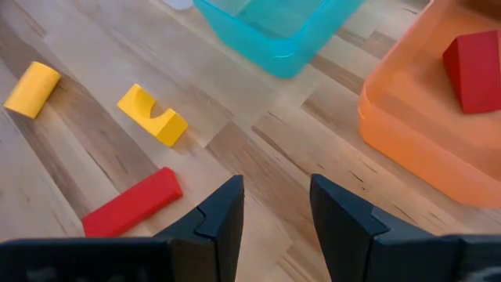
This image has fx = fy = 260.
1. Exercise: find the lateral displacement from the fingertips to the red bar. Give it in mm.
left by 120 mm
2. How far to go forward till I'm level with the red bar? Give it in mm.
96 mm
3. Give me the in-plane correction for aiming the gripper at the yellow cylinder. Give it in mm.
left by 264 mm, then up by 12 mm
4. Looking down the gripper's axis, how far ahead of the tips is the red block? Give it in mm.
124 mm
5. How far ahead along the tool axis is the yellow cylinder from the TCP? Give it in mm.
191 mm
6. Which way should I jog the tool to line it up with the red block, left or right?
right
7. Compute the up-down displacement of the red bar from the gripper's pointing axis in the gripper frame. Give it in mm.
down by 77 mm
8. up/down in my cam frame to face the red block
up
